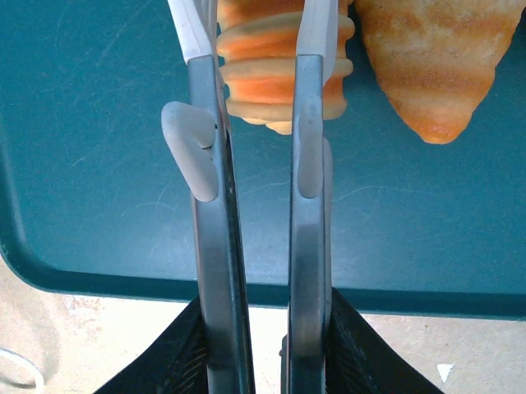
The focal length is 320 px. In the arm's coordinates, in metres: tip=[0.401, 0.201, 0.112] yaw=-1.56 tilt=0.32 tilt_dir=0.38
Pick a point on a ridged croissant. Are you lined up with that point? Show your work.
Ridged croissant: pixel (436, 51)
Spot straight below the gripper: (268, 304)
Error right in the image ≈ 0.062 m
Error up in the image ≈ 0.082 m
Image right, in the arm's axes = (cos(yaw), sin(yaw)) = (cos(-1.56), sin(-1.56)) = (0.011, -1.000)
Image up, in the arm's axes = (-sin(yaw), cos(yaw)) = (1.000, 0.011)
Move = error right × image right + error up × image up = 0.062 × (0.011, -1.000) + 0.082 × (1.000, 0.011) = (0.083, -0.061) m
Target = tip + move = (0.401, 0.201) + (0.083, -0.061) = (0.484, 0.140) m
Distance to move = √(0.083² + (-0.061)²) = 0.103 m
Lined up (within 0.02 m)? 0.103 ≥ 0.02, so no
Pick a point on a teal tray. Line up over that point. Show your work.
Teal tray: pixel (430, 217)
Spot straight below the gripper: (268, 304)
Error right in the image ≈ 0.079 m
Error up in the image ≈ 0.003 m
Image right, in the arm's axes = (cos(yaw), sin(yaw)) = (cos(-1.56), sin(-1.56)) = (0.011, -1.000)
Image up, in the arm's axes = (-sin(yaw), cos(yaw)) = (1.000, 0.011)
Move = error right × image right + error up × image up = 0.079 × (0.011, -1.000) + 0.003 × (1.000, 0.011) = (0.004, -0.079) m
Target = tip + move = (0.401, 0.201) + (0.004, -0.079) = (0.405, 0.122) m
Distance to move = √(0.004² + (-0.079)²) = 0.079 m
Lined up already (within 0.02 m)? 0.079 ≥ 0.02, so no
